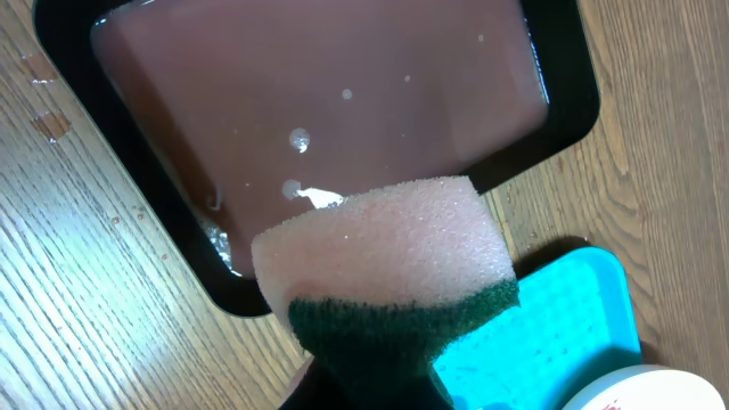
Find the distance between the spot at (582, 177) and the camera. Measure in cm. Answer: I'd say 29.9 centimetres.
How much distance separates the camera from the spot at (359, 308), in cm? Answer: Roughly 7.0 centimetres from the viewpoint.
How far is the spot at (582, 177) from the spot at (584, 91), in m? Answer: Around 0.084 metres, point to point.
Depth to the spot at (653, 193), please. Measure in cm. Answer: Approximately 32.3 centimetres.
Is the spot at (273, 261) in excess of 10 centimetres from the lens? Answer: No.
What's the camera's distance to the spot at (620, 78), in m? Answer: 0.290 metres, roughly.
